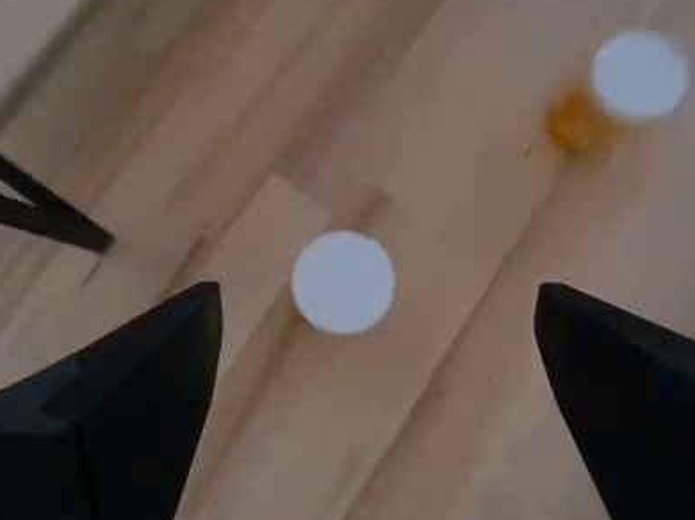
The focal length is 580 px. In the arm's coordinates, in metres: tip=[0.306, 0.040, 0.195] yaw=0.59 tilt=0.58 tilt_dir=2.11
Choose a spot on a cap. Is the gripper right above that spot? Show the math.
Cap: at (344, 280)
Going straight down, the gripper lands at: (350, 334)
Offset right in the image ≈ -0.002 m
Offset up in the image ≈ 0.023 m
Image right, in the arm's axes = (cos(yaw), sin(yaw)) = (cos(0.59), sin(0.59)) = (0.831, 0.556)
Image up, in the arm's axes = (-sin(yaw), cos(yaw)) = (-0.556, 0.831)
Move = offset right · image right + offset up · image up = -0.002 · (0.831, 0.556) + 0.023 · (-0.556, 0.831) = (-0.014, 0.018) m
Goal = tip + move = (0.306, 0.040) + (-0.014, 0.018) = (0.292, 0.058) m
Distance to move = √((-0.014)² + 0.018²) = 0.023 m
Lined up (within 0.02 m)? 0.023 ≥ 0.02, so no
